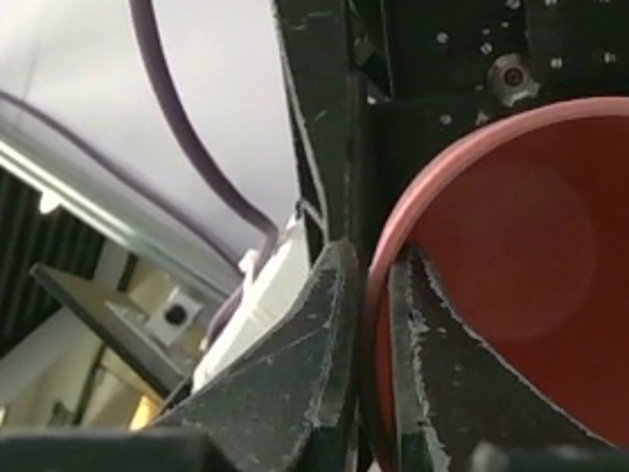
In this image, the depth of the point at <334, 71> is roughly 22 cm.
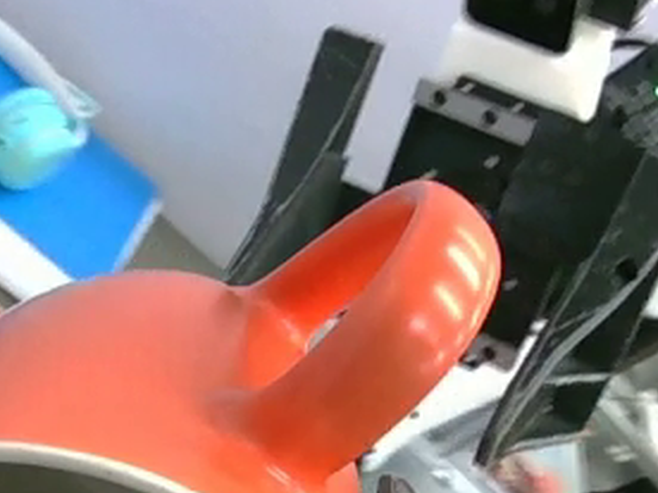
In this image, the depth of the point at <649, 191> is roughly 31 cm.
